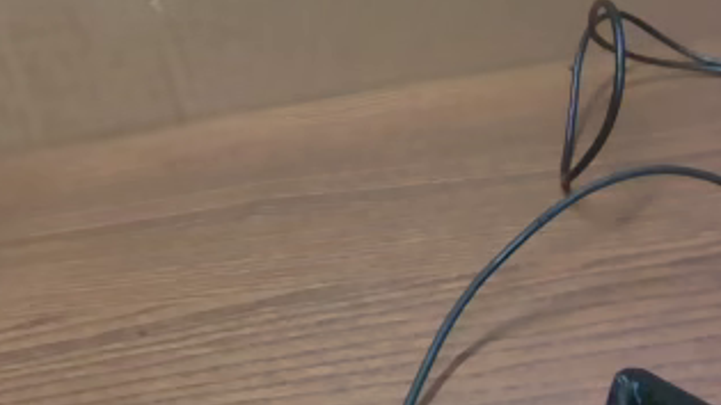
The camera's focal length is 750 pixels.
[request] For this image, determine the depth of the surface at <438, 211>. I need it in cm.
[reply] 45.8
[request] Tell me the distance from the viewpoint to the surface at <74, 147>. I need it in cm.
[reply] 62.9
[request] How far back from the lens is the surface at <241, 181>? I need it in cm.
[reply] 53.0
